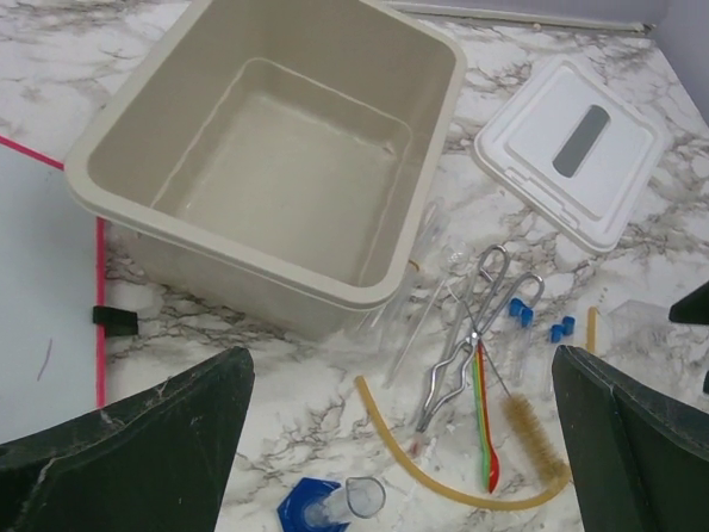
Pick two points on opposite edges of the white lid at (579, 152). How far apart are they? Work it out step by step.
Physical span: about 20.8 cm
Endpoints: (512, 98), (635, 198)
Span in pixels = sqrt((635 - 512)^2 + (198 - 98)^2) = 159 px
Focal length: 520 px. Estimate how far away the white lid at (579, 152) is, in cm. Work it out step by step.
Depth = focal length * physical span / span in pixels = 520 * 20.8 / 159 = 68.0 cm
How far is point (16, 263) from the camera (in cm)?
33.2
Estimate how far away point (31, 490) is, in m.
0.064
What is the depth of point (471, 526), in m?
0.438
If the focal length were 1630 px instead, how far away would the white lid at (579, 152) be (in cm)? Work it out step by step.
Depth = focal length * physical span / span in pixels = 1630 * 20.8 / 159 = 213.2 cm
